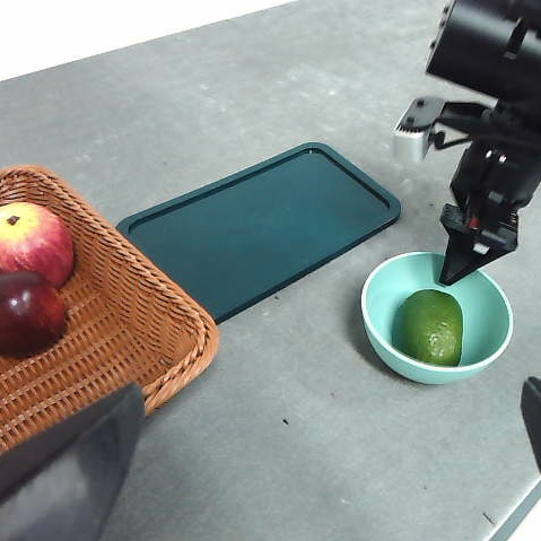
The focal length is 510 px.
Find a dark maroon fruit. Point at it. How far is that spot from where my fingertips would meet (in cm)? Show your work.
Where the fingertips would meet: pixel (338, 394), depth ≈ 12.3 cm
Dark maroon fruit: pixel (14, 313), depth ≈ 37.4 cm
Forward = object depth - fingertip depth = 37.4 - 12.3 = 25.1 cm
Right of the fingertips ≈ -23.4 cm
Down from the fingertips ≈ 0.1 cm
Straight-line distance = √(forward² + right² + down²) = √(25.1² + (-23.4)² + 0.1²) = 34.3 cm
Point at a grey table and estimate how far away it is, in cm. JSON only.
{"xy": [305, 453], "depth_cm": 38.1}
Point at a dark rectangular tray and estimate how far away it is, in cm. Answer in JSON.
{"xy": [261, 221], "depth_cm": 53.9}
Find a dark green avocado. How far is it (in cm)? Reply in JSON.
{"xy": [430, 325], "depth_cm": 40.9}
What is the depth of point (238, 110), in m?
0.685
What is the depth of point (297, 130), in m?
0.662
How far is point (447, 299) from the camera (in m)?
0.431
